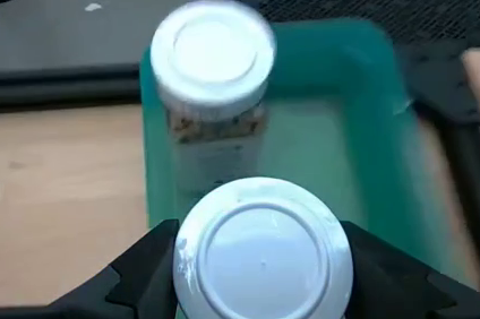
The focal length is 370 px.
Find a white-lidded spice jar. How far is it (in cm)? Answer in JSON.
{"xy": [214, 43], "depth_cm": 13.6}
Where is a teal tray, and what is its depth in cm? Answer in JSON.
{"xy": [342, 136], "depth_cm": 24.0}
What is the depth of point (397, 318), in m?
0.067
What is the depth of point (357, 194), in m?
0.225
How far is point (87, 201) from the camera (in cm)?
22.5
